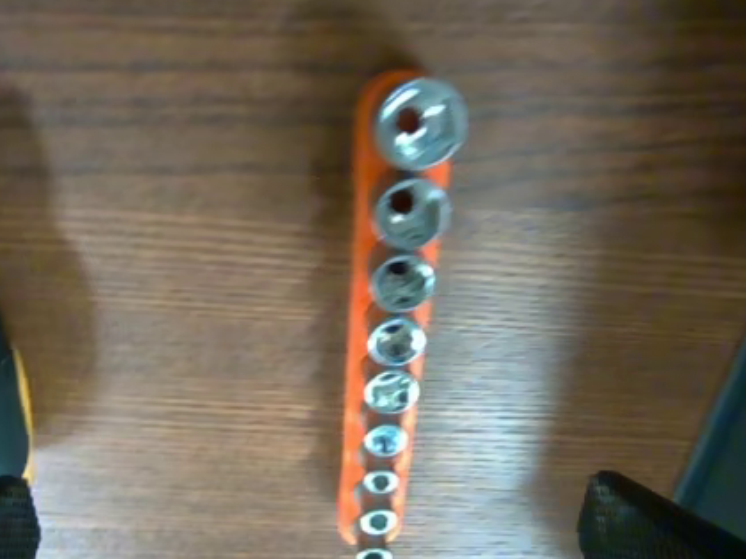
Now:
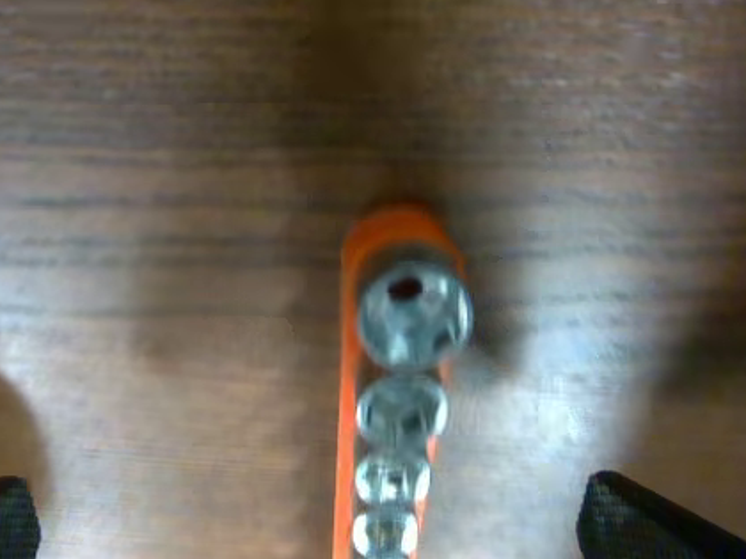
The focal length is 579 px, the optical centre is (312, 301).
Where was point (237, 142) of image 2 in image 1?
[275, 14]
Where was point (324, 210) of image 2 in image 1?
[342, 73]
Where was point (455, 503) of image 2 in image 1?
[449, 355]
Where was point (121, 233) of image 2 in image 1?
[177, 95]
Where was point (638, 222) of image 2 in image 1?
[584, 85]
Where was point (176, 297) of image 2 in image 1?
[219, 153]
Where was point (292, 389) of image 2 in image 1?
[312, 241]
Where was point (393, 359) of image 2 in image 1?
[407, 158]
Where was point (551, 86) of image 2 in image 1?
out of view
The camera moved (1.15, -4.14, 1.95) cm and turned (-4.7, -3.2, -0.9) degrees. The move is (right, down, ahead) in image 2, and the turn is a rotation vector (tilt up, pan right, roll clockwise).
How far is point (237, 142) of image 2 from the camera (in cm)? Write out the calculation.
In image 1: (275, 14)
Lens distortion: small
Corrected for the turn = (275, 14) rotated by (4.7, 3.2, 0.9) degrees = (312, -48)
Shift in y = -48 − 142 = -190 px
Pixels from centre = -48 − 301 = -349 px
Depth = (focal length × move down − pixels from centre × move ahead) / shift = (579 × (-4.14) − (-349) × 1.95) / (-190) = (-2397.06 − (-680.55)) / (-190) = -1716.51 / (-190) = 9.0 cm
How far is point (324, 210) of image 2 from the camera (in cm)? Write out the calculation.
In image 1: (342, 73)
Lens distortion: small
Corrected for the turn = (342, 73) rotated by (4.7, 3.2, 0.9) degrees = (380, 16)
Shift in y = 16 − 210 = -194 px
Pixels from centre = 16 − 301 = -285 px
Depth = (focal length × move down − pixels from centre × move ahead) / shift = (579 × (-4.14) − (-285) × 1.95) / (-194) = (-2397.06 − (-555.75)) / (-194) = -1841.31 / (-194) = 9.5 cm
